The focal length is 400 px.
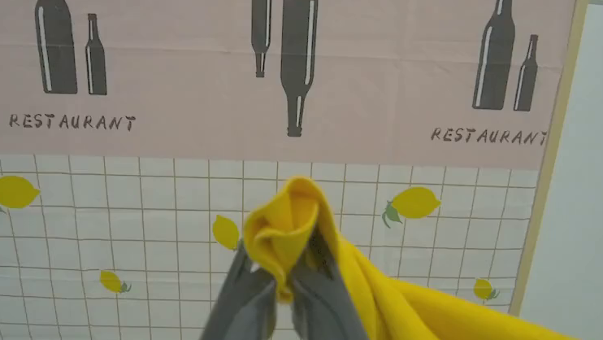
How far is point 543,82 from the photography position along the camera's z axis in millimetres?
599

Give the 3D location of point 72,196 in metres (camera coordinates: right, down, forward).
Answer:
(-0.338, 0.038, 0.556)

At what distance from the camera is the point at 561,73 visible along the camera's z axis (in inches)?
23.55

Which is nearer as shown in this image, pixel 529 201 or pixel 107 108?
pixel 107 108

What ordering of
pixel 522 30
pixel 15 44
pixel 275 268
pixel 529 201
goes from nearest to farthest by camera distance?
pixel 275 268
pixel 15 44
pixel 522 30
pixel 529 201

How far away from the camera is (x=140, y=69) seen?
0.529 meters

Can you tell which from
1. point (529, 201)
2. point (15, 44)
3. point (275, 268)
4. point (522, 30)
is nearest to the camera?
point (275, 268)

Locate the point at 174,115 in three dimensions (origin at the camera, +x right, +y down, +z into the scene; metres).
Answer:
(-0.178, -0.076, 0.548)

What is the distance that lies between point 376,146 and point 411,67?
0.117m

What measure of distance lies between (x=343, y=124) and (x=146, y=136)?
280 millimetres

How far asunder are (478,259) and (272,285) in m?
0.648

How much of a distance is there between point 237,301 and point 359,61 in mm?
527

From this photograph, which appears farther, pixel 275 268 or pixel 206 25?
pixel 206 25

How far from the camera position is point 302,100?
22.25 inches

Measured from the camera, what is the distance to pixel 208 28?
0.528m

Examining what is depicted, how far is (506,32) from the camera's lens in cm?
57.8

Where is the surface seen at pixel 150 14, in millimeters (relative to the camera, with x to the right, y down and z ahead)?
(-198, -205, 515)

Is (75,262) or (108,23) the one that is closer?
(108,23)

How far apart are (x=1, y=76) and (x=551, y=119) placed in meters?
0.783

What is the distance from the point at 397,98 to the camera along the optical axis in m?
0.581

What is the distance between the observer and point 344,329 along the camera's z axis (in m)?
0.069

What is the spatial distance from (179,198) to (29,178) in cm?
21.9

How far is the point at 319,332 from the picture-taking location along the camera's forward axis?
7.0 cm
